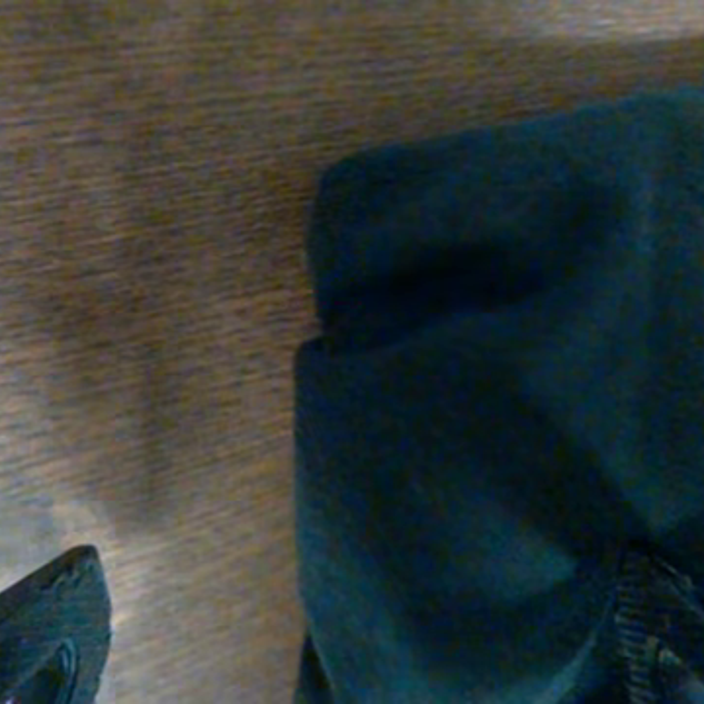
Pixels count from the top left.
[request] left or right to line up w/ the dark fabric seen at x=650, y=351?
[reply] Hmm, right.
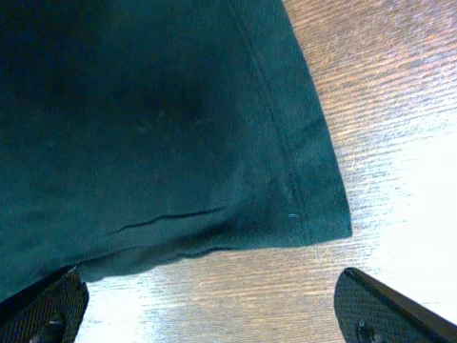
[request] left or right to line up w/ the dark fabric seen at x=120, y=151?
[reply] Hmm, left.
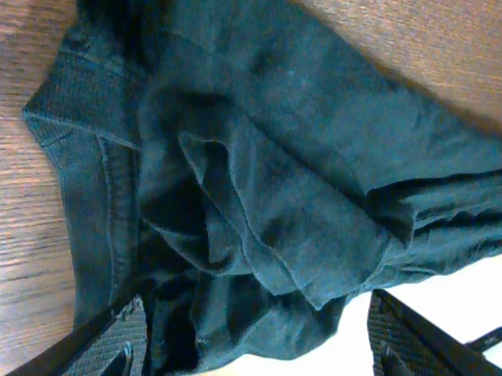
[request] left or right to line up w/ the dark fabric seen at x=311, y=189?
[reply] Hmm, right.
